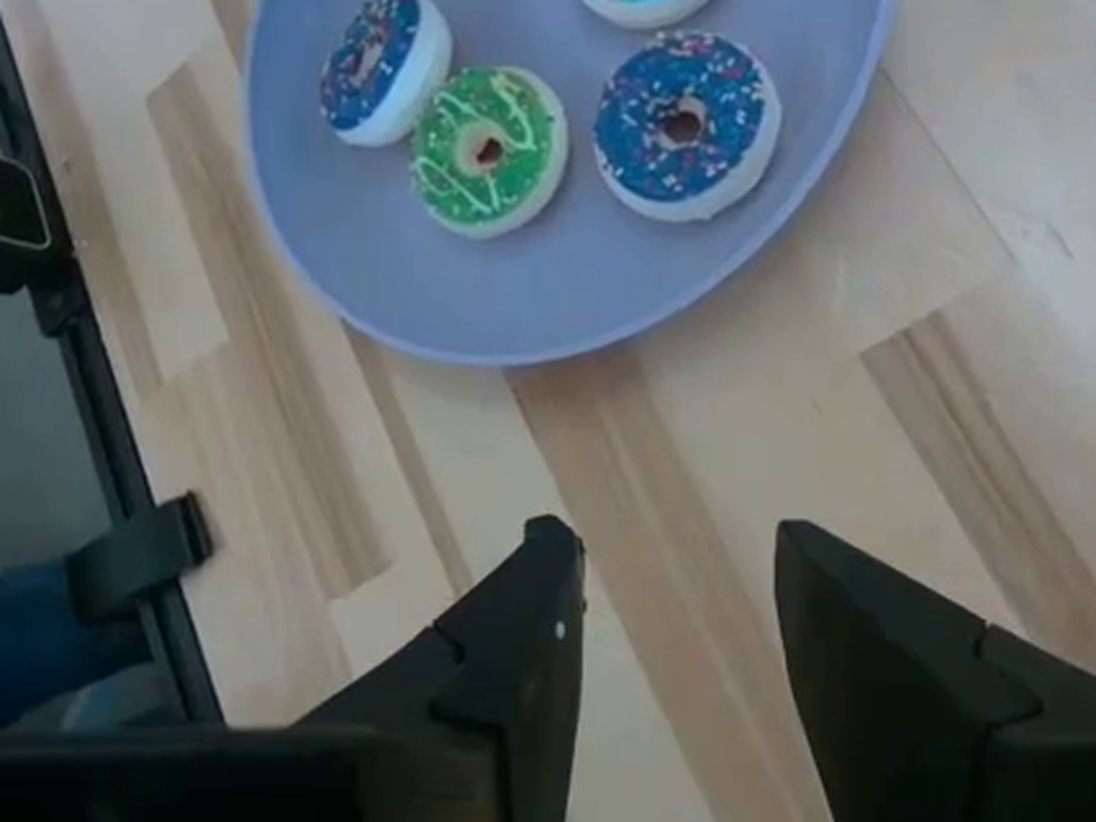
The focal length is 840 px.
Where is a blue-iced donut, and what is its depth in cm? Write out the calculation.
Pixel: (686, 132)
Endpoints: (617, 196), (753, 60)
Size in the image = √((753 − 617)² + (196 − 60)²) = 192 px
Physical size ≈ 4.8 cm
Depth = focal length × physical size ÷ size in the image = 840 × 4.8 ÷ 192 = 21.0 cm
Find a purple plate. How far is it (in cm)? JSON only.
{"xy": [537, 296], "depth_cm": 23.1}
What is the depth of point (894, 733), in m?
0.07
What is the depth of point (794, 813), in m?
0.20
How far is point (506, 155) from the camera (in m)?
0.23
